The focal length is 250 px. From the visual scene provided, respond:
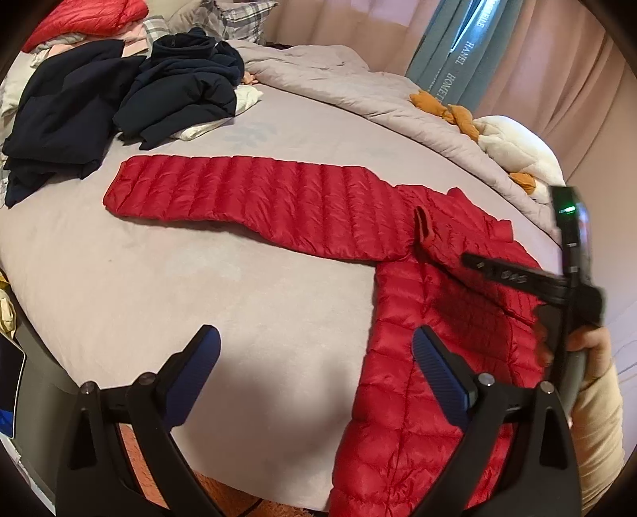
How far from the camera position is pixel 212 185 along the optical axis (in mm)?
267

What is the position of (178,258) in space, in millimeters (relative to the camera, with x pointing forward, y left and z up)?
(229, 149, 1)

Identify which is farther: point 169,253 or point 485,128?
point 485,128

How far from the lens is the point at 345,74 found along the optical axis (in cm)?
73.6

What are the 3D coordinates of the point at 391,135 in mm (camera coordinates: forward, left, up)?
(604, -204, 351)

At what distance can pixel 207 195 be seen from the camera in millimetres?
254

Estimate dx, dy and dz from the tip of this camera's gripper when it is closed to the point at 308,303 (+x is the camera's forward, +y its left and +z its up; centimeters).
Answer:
(11.0, 1.0, -1.0)

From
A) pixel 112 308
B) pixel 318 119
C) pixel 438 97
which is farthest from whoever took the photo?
pixel 438 97

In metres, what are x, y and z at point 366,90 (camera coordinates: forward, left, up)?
(0.635, -0.150, 0.539)

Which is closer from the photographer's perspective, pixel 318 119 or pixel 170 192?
pixel 170 192

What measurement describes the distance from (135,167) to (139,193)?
0.181 feet

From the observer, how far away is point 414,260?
0.296 meters

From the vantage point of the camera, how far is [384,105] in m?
0.605

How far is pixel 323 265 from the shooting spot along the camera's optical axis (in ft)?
0.901

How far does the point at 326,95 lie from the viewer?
0.601 m

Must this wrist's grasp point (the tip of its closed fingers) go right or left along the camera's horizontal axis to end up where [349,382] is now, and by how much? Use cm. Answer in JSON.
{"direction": "right", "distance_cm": 2.8}

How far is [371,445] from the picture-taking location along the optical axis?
15.4 cm

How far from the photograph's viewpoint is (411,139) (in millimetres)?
635

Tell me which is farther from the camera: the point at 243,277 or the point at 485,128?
the point at 485,128

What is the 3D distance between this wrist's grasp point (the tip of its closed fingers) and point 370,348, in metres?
0.113

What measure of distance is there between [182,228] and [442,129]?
0.757 meters

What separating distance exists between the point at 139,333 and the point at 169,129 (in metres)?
0.353

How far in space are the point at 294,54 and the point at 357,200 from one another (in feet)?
2.730

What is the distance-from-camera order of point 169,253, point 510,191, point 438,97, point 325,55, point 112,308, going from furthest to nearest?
point 438,97
point 325,55
point 510,191
point 169,253
point 112,308

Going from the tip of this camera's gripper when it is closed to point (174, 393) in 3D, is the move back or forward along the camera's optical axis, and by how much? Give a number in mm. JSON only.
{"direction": "back", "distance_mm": 68}

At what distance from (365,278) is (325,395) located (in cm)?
13.9

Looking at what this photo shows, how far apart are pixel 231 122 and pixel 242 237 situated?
0.319m
